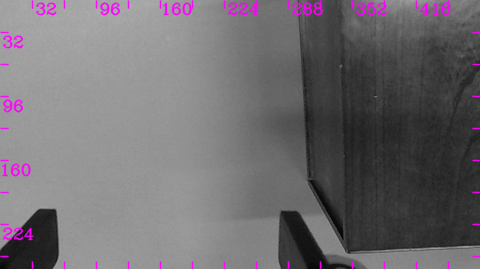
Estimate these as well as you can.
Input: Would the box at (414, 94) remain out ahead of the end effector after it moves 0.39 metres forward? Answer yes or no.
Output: no
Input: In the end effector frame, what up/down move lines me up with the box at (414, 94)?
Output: For the arm to point straight at the box at (414, 94), its up/down shift in the gripper's own frame is 0.033 metres up.
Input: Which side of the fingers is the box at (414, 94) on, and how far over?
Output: The lateral move that lines the hand up with the box at (414, 94) is 0.257 metres right.
